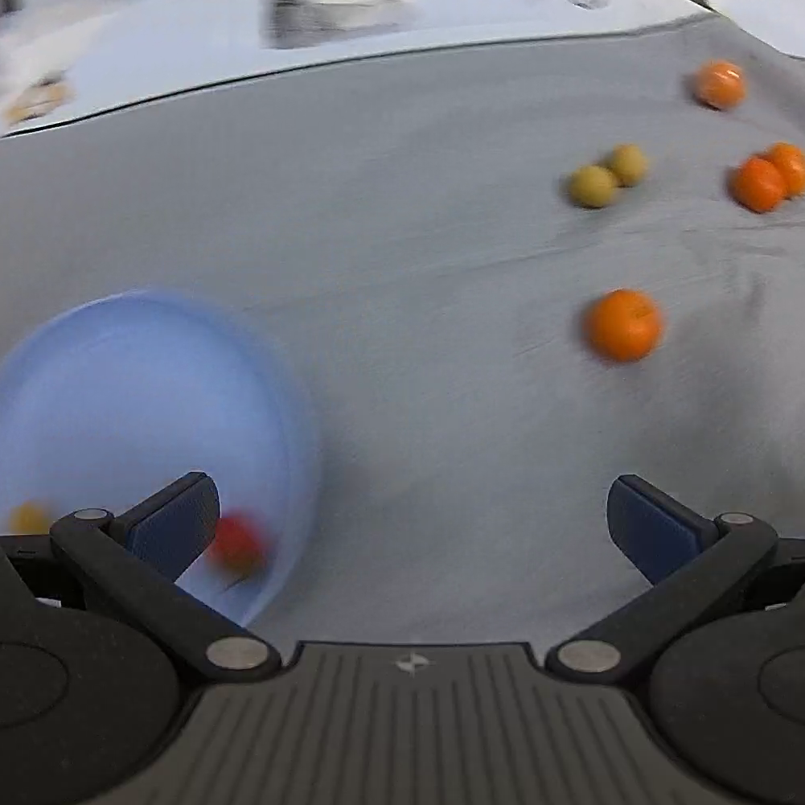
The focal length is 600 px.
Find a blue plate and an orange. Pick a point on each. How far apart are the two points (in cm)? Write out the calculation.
Blue plate: pixel (123, 394), depth: about 28.7 cm
Orange: pixel (624, 325), depth: about 29.0 cm
Offset in the image plane: about 26.1 cm
Depth offset = 29.0 - 28.7 = 0.3 cm
Straight-line distance = sqrt(offset in the image plane^2 + depth offset^2) = sqrt(26.1^2 + 0.3^2) = 26.1 cm
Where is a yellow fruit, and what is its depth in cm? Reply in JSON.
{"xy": [593, 187], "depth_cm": 34.0}
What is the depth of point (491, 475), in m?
0.28
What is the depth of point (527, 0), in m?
0.44
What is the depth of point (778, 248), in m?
0.33
